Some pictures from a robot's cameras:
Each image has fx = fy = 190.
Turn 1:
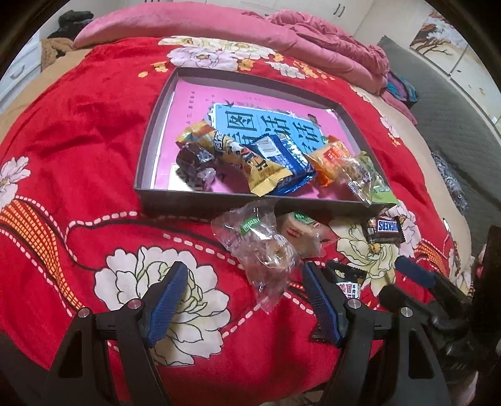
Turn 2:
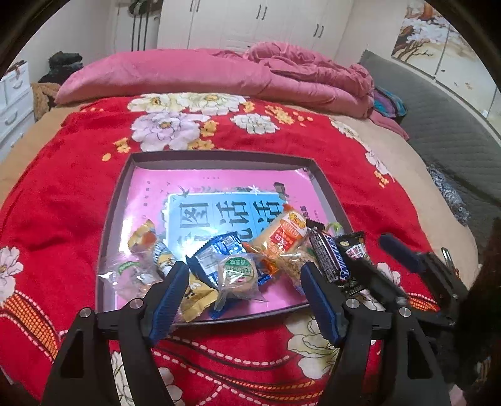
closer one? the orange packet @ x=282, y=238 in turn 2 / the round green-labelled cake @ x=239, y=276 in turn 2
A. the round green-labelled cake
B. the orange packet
A. the round green-labelled cake
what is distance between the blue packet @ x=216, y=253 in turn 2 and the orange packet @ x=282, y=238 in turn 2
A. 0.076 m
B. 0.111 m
A. 0.076 m
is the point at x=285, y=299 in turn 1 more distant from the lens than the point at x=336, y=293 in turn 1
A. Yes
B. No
A. Yes
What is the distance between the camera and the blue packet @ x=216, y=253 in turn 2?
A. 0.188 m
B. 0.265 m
A. 0.188 m
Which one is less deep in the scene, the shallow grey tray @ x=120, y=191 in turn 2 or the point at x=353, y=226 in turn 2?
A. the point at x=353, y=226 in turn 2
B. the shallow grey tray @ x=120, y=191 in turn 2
B. the shallow grey tray @ x=120, y=191 in turn 2
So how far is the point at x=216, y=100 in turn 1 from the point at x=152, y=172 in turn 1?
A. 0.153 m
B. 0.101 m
A. 0.153 m
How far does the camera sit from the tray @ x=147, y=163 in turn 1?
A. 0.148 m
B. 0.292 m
A. 0.148 m
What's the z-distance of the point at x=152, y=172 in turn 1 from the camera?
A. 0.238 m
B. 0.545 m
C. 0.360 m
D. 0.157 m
D. 0.157 m
